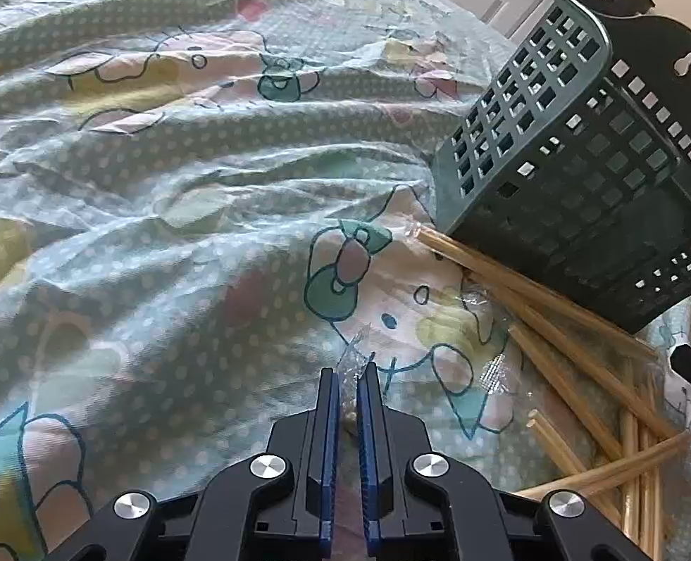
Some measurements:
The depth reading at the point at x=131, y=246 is 12.1 centimeters.
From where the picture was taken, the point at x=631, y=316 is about 24.0 centimeters away.
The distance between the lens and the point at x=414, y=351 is 15.4 centimeters.
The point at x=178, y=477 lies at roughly 9.7 centimeters from the camera.
